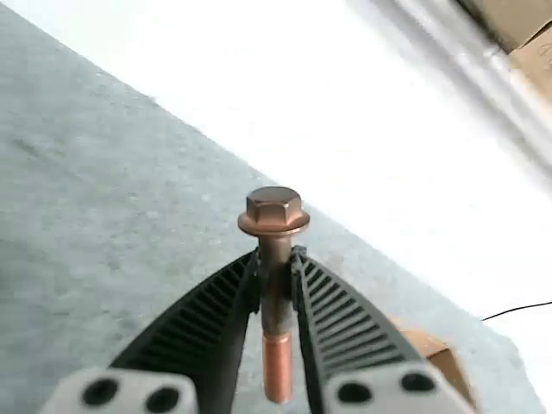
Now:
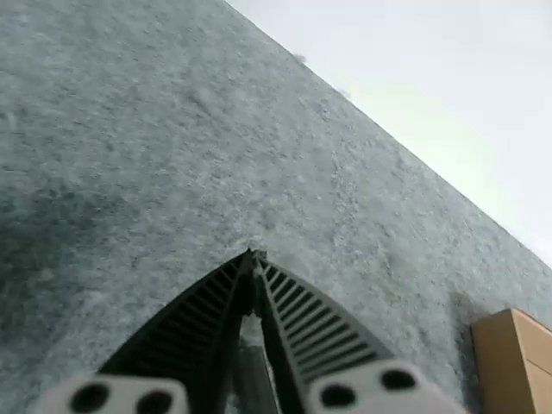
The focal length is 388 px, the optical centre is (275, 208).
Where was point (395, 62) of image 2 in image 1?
[240, 97]
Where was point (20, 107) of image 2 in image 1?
out of view
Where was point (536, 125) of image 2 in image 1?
[363, 143]
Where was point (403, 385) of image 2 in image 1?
on the gripper
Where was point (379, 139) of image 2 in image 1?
[237, 167]
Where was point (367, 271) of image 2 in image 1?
hidden
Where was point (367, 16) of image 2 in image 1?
[208, 58]
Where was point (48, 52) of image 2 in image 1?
out of view
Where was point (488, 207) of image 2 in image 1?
[341, 216]
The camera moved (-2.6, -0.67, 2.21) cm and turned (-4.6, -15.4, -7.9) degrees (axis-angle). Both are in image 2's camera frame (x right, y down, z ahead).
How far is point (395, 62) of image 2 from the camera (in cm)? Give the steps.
Match in image 1: (240, 97)
Lens distortion: small
With the camera's turn undone = (240, 97) rotated by (4.6, 15.4, 7.9) degrees = (364, 63)
Shift in x = 364 − 395 = -31 px
Pixels from centre = 364 − 275 = 89 px
Depth = (focal length × move right − pixels from centre × move ahead) ÷ shift = (388 × (-2.6) − 89 × 2.21) ÷ (-31) = (-1008.8 − 196.69) ÷ (-31) = -1205.49 ÷ (-31) = 38.9 cm
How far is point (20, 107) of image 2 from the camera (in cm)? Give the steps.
Match in image 1: out of view, so can't triangulate
Estimated depth ≈ 20.9 cm
